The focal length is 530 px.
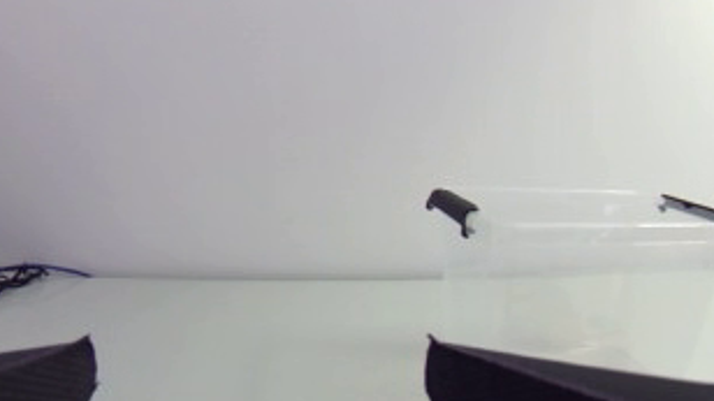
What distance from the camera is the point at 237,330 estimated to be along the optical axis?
0.598 metres

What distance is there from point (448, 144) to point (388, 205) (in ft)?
0.436

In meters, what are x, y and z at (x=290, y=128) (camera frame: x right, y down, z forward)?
(-0.097, -0.107, 0.775)

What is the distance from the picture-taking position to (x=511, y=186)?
832 millimetres

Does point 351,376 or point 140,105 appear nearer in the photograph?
point 351,376

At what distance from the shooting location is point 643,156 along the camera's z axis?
854 millimetres

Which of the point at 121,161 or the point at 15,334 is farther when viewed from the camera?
the point at 121,161

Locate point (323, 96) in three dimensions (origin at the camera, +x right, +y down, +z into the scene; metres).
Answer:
(-0.048, -0.155, 0.773)

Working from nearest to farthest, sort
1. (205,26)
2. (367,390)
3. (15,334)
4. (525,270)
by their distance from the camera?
(525,270)
(367,390)
(15,334)
(205,26)

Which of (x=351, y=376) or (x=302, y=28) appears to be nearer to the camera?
(x=351, y=376)

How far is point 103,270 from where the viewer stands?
767 millimetres

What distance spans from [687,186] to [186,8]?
94.4 centimetres

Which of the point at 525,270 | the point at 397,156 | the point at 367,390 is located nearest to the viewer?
the point at 525,270

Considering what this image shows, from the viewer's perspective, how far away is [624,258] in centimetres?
38.0

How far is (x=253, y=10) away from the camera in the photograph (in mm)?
734

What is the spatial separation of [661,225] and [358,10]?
0.542 m

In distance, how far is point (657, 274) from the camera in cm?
39.0

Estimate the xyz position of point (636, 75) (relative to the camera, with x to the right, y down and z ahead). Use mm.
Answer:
(505, -220, 825)

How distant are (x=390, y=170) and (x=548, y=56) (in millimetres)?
326

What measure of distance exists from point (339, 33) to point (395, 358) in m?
0.472

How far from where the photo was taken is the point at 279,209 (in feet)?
2.594

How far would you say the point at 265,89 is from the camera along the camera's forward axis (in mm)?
760

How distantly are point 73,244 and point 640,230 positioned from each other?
2.563ft
